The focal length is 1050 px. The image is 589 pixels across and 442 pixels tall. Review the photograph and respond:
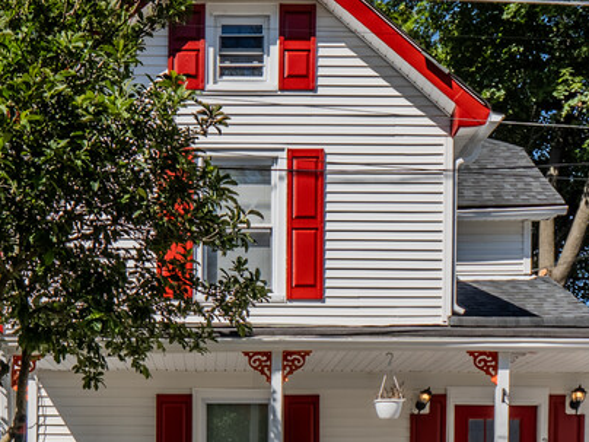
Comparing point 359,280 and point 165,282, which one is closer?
point 165,282

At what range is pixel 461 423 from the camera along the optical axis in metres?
13.5

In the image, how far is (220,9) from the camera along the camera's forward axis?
505 inches

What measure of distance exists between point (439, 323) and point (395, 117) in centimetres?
252

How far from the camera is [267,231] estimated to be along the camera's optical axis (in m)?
12.5

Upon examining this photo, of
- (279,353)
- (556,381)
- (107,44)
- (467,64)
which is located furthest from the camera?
(467,64)

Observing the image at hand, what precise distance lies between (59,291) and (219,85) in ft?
16.4

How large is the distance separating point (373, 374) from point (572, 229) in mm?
13049

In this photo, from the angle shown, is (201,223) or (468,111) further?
(468,111)

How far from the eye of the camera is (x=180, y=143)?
28.6ft

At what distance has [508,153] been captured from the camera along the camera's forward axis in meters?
17.5

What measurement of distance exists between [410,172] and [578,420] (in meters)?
3.83

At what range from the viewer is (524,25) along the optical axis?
2542 cm

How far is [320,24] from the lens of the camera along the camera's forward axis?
12.9m

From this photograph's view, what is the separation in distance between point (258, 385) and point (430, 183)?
3242mm

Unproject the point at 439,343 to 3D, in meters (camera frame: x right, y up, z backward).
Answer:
(1.54, -1.32, -11.48)

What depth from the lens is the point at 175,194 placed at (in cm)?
861

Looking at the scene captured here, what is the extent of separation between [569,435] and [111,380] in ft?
18.9

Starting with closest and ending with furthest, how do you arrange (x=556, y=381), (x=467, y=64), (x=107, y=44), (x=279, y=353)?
(x=107, y=44), (x=279, y=353), (x=556, y=381), (x=467, y=64)

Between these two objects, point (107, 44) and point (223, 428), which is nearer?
point (107, 44)

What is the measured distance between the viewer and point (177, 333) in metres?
9.09

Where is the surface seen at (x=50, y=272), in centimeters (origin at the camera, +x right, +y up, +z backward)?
(-193, -40, -815)

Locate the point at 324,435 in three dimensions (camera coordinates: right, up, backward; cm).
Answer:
(37, -269, -1316)
